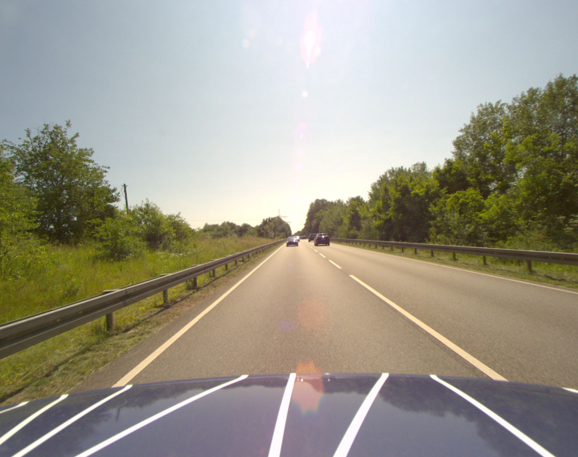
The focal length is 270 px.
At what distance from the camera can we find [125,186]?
85.6ft

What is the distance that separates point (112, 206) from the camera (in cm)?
2210

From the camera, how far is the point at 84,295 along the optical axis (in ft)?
22.0

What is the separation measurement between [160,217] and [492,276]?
15.5m

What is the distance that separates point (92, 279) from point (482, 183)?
27894 mm

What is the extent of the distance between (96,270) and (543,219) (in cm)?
2281

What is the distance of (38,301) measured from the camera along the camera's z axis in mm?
6368

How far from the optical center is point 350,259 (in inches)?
657

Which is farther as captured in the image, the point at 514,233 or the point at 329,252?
the point at 329,252

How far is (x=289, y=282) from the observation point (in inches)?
365

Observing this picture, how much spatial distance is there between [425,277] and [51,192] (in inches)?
848

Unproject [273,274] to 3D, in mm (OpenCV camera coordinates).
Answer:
(-672, 1984, 11644)

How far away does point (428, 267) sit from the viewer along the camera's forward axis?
37.8 ft

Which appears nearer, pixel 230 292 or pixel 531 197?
pixel 230 292

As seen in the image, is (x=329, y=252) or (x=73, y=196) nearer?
(x=73, y=196)

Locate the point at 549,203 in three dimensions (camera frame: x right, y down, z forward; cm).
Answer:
(1655, -159, 1714)

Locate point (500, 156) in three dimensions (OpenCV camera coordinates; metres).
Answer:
(17.43, -5.89, 22.45)

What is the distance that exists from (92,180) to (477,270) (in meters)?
22.4

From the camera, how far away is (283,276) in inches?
426

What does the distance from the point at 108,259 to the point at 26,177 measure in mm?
12762

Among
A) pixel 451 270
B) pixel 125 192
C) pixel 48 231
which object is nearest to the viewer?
pixel 451 270

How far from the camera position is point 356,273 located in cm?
1074

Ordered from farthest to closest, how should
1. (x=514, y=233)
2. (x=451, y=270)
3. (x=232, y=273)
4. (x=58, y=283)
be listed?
(x=514, y=233) → (x=232, y=273) → (x=451, y=270) → (x=58, y=283)
